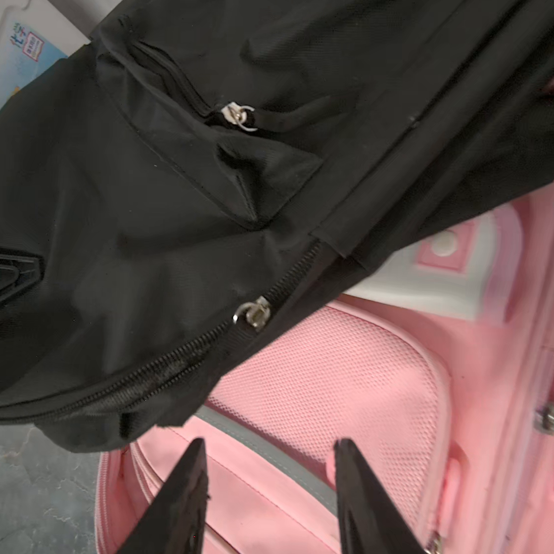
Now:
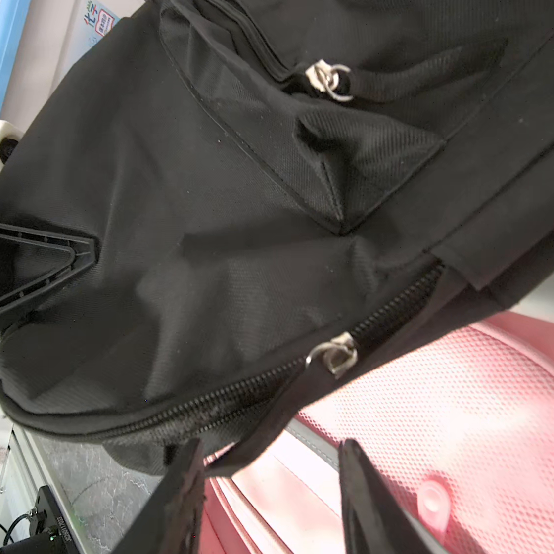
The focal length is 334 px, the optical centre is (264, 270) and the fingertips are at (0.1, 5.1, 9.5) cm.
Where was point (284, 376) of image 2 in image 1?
[219, 334]
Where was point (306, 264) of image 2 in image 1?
[231, 252]
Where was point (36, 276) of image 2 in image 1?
out of view
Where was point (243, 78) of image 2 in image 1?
[174, 114]
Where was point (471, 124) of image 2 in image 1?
[339, 148]
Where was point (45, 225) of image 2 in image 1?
out of view
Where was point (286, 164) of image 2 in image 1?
[212, 181]
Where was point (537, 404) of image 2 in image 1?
[405, 372]
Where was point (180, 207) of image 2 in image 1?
[118, 224]
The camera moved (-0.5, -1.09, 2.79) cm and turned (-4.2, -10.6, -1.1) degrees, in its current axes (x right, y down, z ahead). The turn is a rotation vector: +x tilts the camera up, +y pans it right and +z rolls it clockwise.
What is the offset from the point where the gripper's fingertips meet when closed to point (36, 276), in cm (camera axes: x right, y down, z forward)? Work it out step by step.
In image 1: out of view, so can't triangulate
Estimated depth ≈ 20.1 cm
Right of the camera = (x - centre x) * depth / focal length = (36 - 264) * 20.1 / 334 = -13.7 cm
Down from the camera = (y - centre y) * depth / focal length = (276 - 270) * 20.1 / 334 = 0.4 cm
Offset = (right, down, depth) - fingertips = (-13.7, 0.4, 20.1) - (0.1, 5.1, 9.5) = (-13.8, -4.7, 10.6) cm
Between the fingers? no
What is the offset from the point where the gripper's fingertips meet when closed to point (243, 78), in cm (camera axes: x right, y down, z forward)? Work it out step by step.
In image 1: (174, 114)
Lens distortion: small, but non-square pixels can throw off triangulation
Estimated depth ≈ 16.4 cm
Right of the camera ≈ -1.0 cm
Down from the camera ≈ -8.8 cm
Offset = (right, down, depth) - fingertips = (-1.0, -8.8, 16.4) - (0.1, 5.1, 9.5) = (-1.1, -13.9, 6.9) cm
Between the fingers? no
